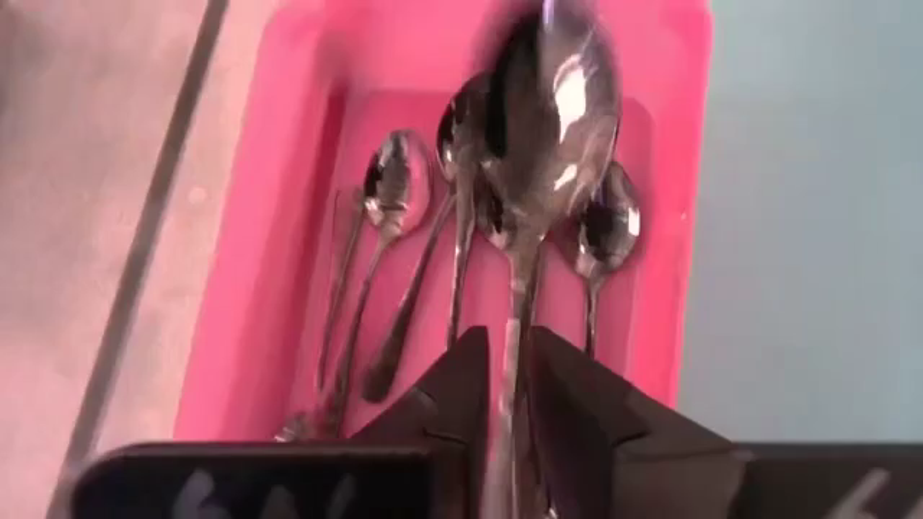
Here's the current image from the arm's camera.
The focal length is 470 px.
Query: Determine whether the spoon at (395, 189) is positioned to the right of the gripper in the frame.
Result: No
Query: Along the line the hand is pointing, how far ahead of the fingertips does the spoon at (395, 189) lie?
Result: ~12.9 cm
